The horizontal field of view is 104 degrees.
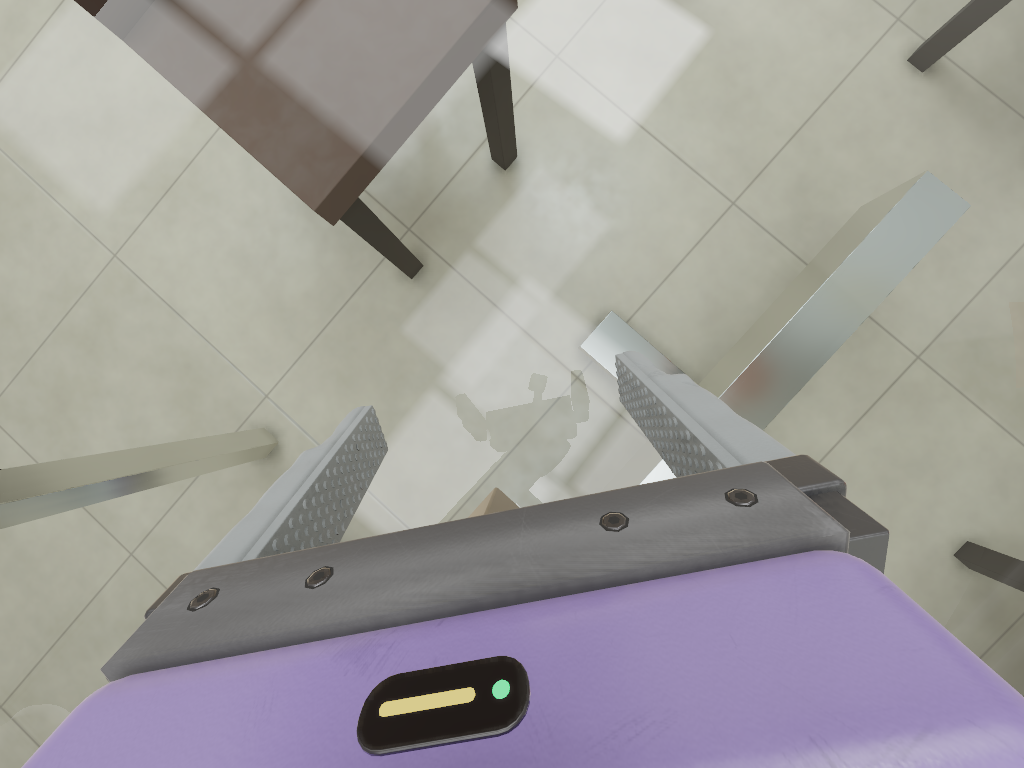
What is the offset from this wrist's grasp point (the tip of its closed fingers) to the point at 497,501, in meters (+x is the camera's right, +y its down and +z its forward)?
(-0.002, 0.061, 0.056)

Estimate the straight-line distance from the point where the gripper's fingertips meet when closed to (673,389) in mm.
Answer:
80

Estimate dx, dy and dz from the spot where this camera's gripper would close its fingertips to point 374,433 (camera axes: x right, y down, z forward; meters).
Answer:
(-0.055, 0.013, -0.007)

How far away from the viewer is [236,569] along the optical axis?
0.246 ft

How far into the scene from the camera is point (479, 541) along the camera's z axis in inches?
2.69

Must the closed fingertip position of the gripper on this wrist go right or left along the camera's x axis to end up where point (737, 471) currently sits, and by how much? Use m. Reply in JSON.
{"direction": "right", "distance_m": 0.046}

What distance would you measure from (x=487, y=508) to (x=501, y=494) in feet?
0.13

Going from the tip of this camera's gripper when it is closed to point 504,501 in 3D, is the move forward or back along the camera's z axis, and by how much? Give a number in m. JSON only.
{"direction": "forward", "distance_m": 0.066}

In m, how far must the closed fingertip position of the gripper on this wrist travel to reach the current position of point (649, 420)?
0.07

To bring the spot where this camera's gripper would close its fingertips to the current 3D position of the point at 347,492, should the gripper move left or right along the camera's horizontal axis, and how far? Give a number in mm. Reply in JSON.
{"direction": "left", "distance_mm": 52}

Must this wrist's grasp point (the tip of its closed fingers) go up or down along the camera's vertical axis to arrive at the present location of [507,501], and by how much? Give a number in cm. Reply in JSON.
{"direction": "down", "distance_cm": 6.6}

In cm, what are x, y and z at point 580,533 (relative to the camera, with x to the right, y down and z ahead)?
(1.1, 2.4, 6.5)

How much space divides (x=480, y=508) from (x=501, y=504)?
0.044 feet

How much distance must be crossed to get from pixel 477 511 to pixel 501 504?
0.053 feet

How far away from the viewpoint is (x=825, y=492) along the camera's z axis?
7.7 centimetres

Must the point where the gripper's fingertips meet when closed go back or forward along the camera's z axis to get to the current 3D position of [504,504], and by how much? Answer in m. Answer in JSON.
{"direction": "forward", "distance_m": 0.061}

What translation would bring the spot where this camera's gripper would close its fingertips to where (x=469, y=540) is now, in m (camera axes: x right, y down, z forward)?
(-0.001, 0.018, -0.116)

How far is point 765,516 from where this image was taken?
6.0 centimetres

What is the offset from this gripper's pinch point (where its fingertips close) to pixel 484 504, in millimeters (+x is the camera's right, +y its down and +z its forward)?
(-10, 64, 57)
